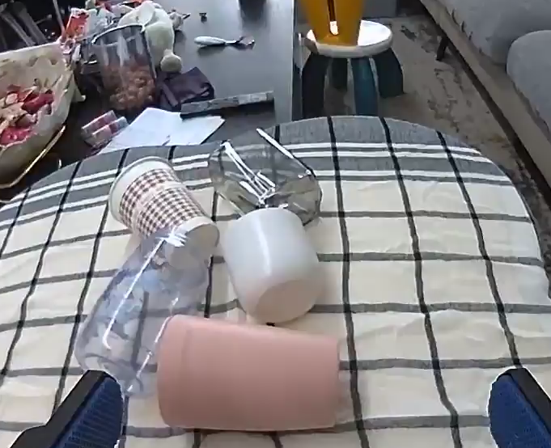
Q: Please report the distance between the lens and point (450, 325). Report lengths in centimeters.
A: ~35.5 centimeters
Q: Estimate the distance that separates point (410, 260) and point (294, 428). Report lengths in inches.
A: ~7.1 inches
